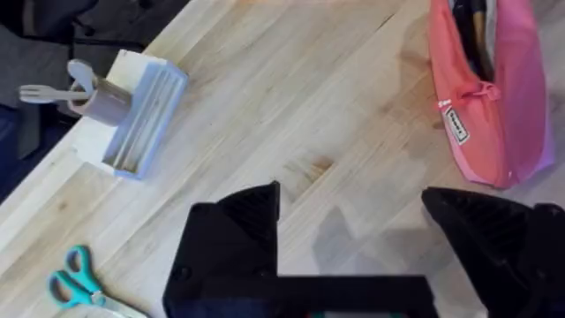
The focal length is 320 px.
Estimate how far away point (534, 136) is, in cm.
27.6
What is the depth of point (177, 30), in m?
0.524
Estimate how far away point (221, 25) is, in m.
0.493
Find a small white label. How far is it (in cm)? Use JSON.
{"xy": [460, 132], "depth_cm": 30.3}
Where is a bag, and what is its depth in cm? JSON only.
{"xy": [493, 110], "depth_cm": 26.2}
